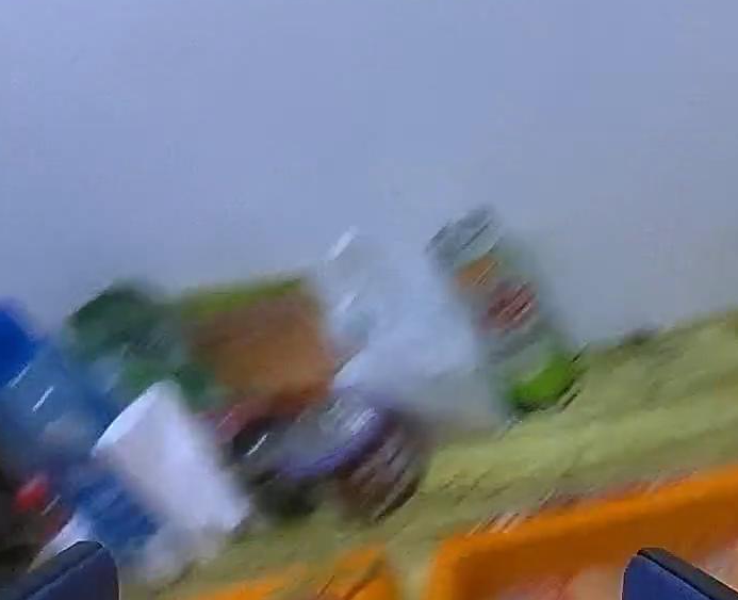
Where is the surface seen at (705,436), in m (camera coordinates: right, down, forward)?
(0.244, 0.096, 0.536)

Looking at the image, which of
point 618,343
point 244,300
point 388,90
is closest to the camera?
point 388,90

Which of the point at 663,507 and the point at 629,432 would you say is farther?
the point at 629,432

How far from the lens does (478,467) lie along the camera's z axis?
0.65m

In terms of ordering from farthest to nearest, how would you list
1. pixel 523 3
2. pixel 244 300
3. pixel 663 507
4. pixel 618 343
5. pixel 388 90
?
pixel 244 300, pixel 618 343, pixel 388 90, pixel 523 3, pixel 663 507

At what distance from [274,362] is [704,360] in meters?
0.41

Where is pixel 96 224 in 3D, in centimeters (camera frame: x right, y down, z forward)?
(-27.4, -7.9, 77.1)

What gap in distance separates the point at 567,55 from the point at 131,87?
0.38m

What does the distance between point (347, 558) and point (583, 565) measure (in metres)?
0.20

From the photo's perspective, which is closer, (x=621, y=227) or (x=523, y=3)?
(x=523, y=3)

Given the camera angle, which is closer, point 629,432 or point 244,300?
point 629,432

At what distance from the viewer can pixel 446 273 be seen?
62.3 centimetres

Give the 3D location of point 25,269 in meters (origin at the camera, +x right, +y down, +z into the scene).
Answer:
(-0.384, -0.039, 0.837)

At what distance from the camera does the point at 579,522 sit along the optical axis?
0.45m

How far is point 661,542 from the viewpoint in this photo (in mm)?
430

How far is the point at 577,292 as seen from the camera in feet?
2.16

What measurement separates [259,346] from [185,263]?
110mm

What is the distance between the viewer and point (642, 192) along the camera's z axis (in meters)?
0.59

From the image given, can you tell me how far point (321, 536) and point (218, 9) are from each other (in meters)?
0.46

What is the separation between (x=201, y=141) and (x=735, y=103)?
0.44 m

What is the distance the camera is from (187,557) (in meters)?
0.72

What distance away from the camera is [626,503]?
0.44 m

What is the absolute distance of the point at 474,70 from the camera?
0.58m
